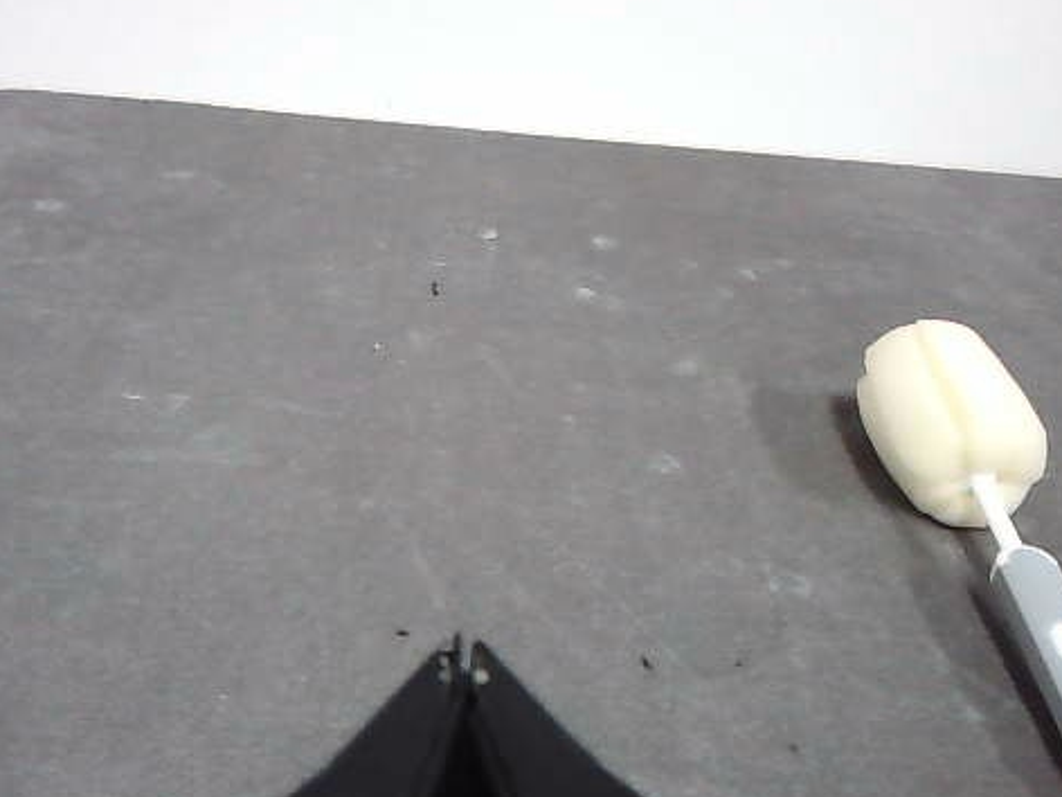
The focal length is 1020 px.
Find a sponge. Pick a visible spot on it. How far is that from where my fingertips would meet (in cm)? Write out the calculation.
Where the fingertips would meet: pixel (462, 676), depth ≈ 13.3 cm
Sponge: pixel (948, 417), depth ≈ 36.4 cm
Ahead = object depth - fingertip depth = 36.4 - 13.3 = 23.1 cm
Right of the fingertips ≈ 17.2 cm
Down from the fingertips ≈ -4.6 cm
Distance = sqrt(ahead^2 + right^2 + down^2) = sqrt(23.1^2 + 17.2^2 + (-4.6)^2) = 29.2 cm
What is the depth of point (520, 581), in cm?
32.4
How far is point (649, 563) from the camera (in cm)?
33.8
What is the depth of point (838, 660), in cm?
30.8
